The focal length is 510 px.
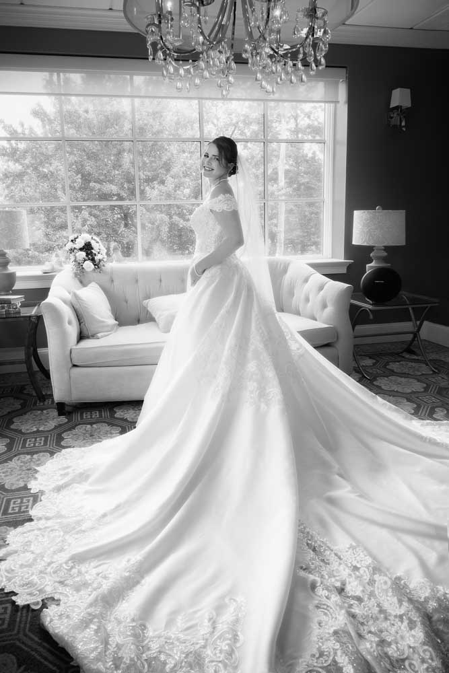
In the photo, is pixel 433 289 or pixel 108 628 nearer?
pixel 108 628

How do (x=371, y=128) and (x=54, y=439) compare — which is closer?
(x=54, y=439)

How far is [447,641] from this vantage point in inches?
58.6

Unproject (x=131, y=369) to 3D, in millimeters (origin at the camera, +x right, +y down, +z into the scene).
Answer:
(-685, 246, 3773)

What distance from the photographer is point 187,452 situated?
218 cm

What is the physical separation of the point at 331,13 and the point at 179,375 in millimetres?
1649

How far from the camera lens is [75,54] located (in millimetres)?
4480

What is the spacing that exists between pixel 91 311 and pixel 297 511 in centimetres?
266

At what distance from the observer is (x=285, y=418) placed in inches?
83.1

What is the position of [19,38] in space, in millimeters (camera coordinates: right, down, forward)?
(-1756, -2553, 4375)

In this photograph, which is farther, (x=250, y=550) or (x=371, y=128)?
(x=371, y=128)

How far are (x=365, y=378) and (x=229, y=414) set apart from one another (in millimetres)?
2592

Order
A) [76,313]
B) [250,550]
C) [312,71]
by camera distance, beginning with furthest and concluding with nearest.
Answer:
1. [76,313]
2. [312,71]
3. [250,550]

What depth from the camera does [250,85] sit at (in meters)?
4.91

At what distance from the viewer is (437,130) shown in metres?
5.46

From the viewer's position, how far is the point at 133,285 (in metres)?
4.52

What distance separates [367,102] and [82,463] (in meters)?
4.51

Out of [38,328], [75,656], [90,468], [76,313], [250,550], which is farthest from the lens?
[38,328]

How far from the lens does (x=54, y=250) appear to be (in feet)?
16.1

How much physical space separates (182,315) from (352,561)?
4.78 feet

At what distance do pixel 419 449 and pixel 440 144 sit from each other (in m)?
4.29

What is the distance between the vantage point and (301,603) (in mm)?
1600

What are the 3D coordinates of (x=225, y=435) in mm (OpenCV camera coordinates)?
(6, 420, 2178)
